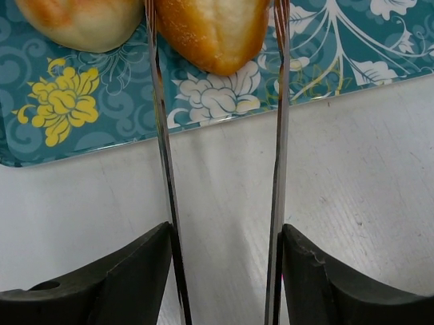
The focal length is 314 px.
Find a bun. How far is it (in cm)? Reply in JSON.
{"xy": [82, 19], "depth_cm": 19.6}
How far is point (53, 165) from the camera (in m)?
0.216
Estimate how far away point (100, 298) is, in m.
0.074
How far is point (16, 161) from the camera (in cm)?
20.1
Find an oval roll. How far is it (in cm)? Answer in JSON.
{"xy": [215, 27], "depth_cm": 19.5}
